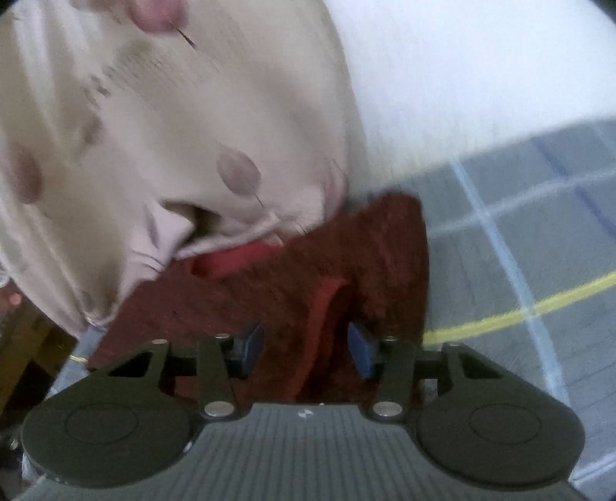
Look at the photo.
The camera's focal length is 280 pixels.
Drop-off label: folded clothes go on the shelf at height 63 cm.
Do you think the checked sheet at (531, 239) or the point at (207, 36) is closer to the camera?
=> The checked sheet at (531, 239)
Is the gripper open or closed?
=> Open
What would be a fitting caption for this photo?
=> Gripper reaching towards brown fabric
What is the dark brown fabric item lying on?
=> The dark brown fabric item is lying on a grey checked sheet.
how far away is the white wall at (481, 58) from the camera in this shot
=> 20.0 cm
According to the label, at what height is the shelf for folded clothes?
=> The shelf for folded clothes is at a height of 63 cm.
